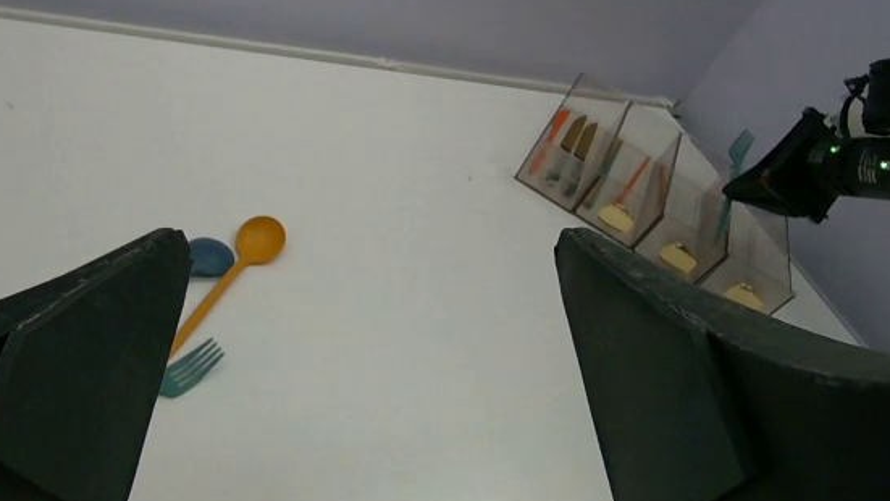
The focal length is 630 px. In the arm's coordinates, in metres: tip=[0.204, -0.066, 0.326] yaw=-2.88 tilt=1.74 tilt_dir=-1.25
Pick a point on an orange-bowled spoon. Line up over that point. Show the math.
Orange-bowled spoon: at (259, 236)
Spot straight below the gripper: below the image
Error right in the image ≈ -0.012 m
Error up in the image ≈ 0.271 m
Image right, in the arm's axes = (cos(yaw), sin(yaw)) = (cos(-2.88), sin(-2.88)) = (-0.966, -0.259)
Image up, in the arm's axes = (-sin(yaw), cos(yaw)) = (0.259, -0.966)
Move = error right × image right + error up × image up = -0.012 × (-0.966, -0.259) + 0.271 × (0.259, -0.966) = (0.082, -0.259) m
Goal = tip + move = (0.204, -0.066) + (0.082, -0.259) = (0.286, -0.325) m
Length of the move = √(0.082² + (-0.259)²) = 0.272 m
Lined up before moving (within 0.02 m)? 0.272 ≥ 0.02, so no
